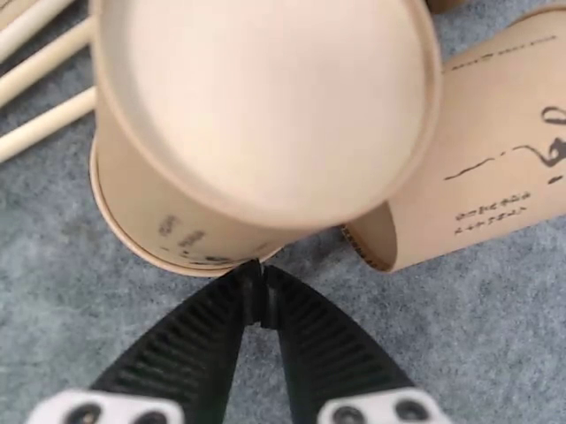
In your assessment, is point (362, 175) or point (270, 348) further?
point (270, 348)

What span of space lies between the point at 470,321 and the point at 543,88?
0.346 ft

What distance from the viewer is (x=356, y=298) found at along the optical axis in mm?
157

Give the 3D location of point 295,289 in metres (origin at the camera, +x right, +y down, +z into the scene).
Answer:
(0.001, 0.023, 0.118)

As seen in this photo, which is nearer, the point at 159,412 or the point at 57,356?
the point at 159,412

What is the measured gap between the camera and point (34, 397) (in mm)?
118

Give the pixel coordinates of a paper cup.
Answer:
(266, 116)

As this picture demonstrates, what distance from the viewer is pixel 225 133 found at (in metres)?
0.063

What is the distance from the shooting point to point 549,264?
193 mm

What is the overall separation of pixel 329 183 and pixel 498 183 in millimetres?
65

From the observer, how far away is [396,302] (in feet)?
0.535

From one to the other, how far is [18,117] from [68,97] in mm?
16

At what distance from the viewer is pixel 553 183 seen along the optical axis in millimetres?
113

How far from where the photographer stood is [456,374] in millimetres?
171

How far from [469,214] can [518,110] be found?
0.030 metres

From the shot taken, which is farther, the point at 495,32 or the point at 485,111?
the point at 495,32

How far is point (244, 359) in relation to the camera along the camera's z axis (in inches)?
5.56

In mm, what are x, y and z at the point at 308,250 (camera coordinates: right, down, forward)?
(6, 15, 152)
